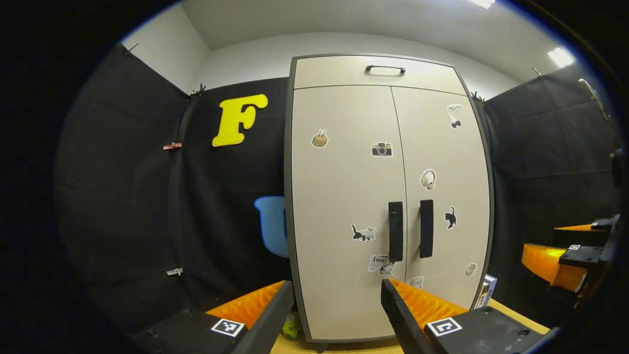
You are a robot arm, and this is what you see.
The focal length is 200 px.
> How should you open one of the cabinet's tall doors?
Grip its black handle and pull gently
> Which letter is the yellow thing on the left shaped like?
The letter F
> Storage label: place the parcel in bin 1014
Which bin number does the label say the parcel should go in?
The parcel should go in bin 1014.
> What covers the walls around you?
Black fabric
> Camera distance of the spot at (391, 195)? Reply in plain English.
The estimated depth of the spot at (391, 195) from the camera is 397 mm.
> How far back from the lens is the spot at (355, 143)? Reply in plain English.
Seen from the camera, the spot at (355, 143) lies at a depth of 425 mm.
